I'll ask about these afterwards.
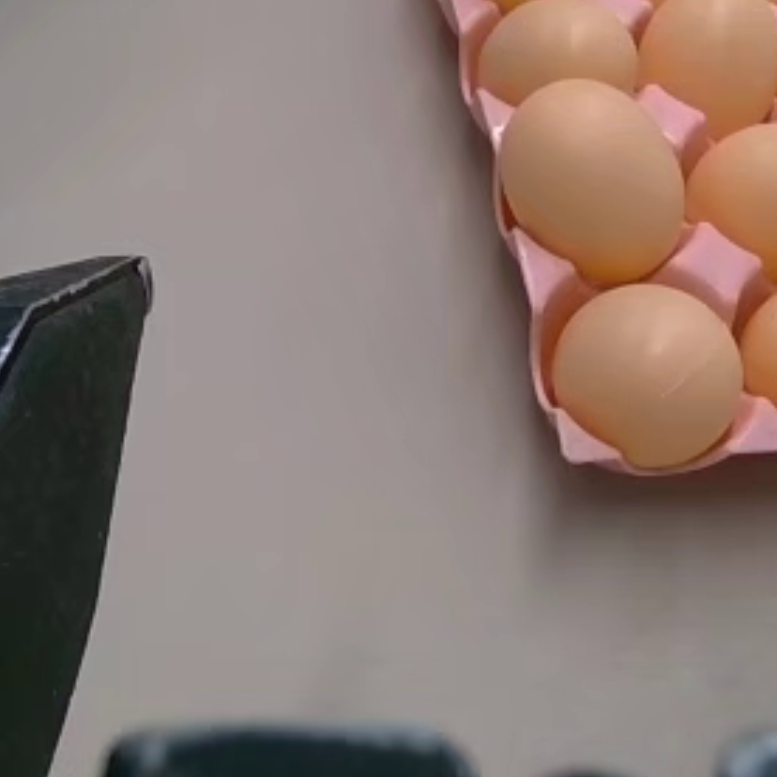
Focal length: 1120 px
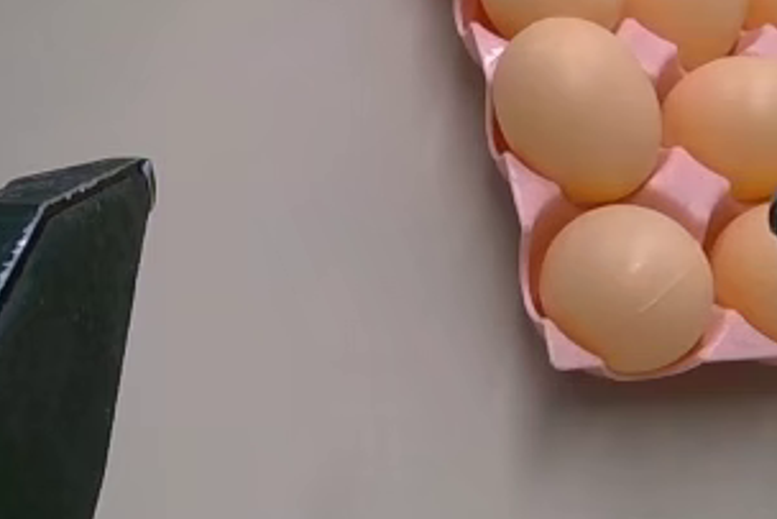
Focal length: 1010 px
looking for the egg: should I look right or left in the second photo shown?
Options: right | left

right

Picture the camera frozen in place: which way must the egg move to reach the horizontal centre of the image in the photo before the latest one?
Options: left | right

left

